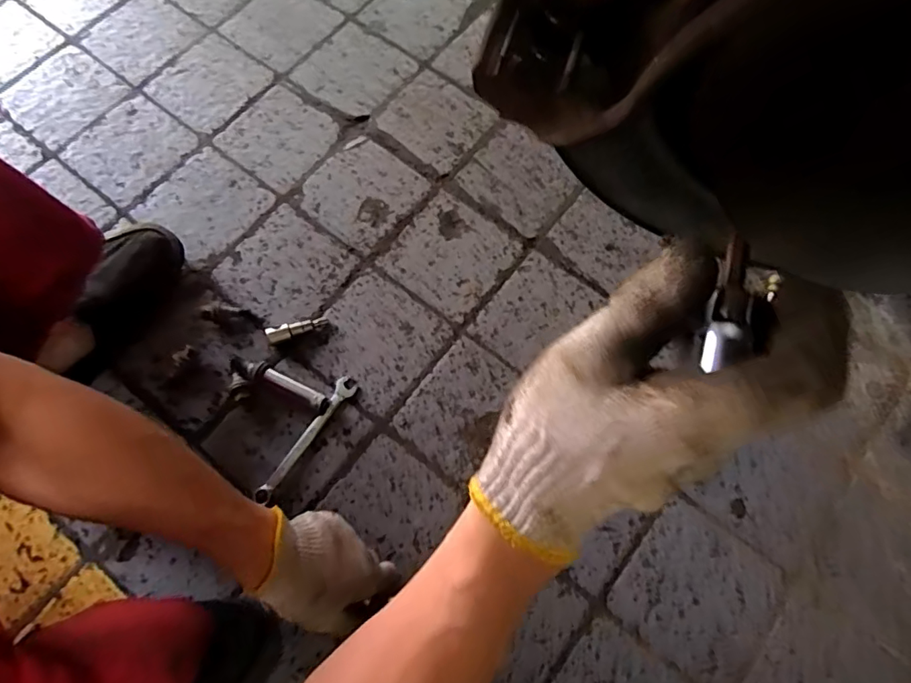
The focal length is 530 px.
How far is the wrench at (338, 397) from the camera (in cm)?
62.5
